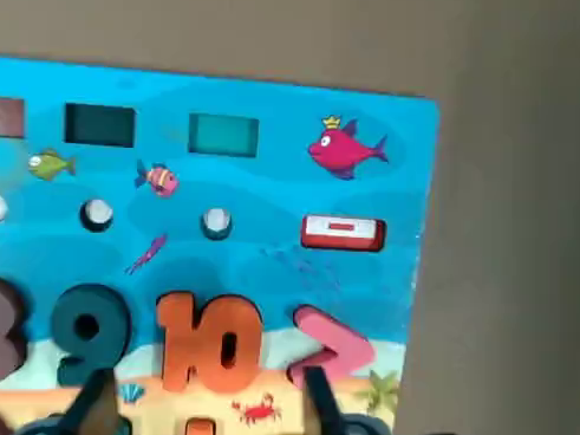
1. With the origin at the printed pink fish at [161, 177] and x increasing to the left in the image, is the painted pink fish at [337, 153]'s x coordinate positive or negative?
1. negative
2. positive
1. negative
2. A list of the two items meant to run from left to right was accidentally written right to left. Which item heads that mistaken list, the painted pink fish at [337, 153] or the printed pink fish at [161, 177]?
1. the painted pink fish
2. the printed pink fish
1. the painted pink fish
